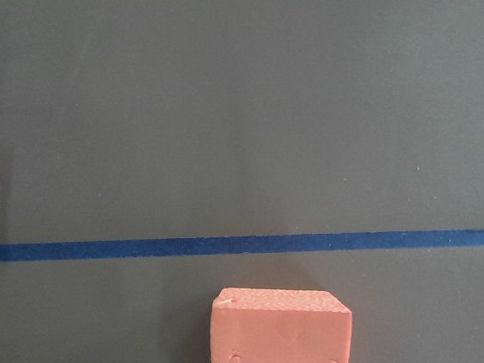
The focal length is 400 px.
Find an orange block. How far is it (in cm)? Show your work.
Pixel: (280, 342)
Opposite edges: (211, 351), (348, 355)
Size in pixels = sqrt((348 - 211)^2 + (355 - 351)^2) = 137 px
Physical size: about 5.7 cm
Depth = focal length * physical size / size in pixels = 400 * 5.7 / 137 = 16.6 cm
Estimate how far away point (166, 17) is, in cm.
23.3
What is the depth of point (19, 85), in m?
0.228
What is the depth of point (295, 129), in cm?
23.1
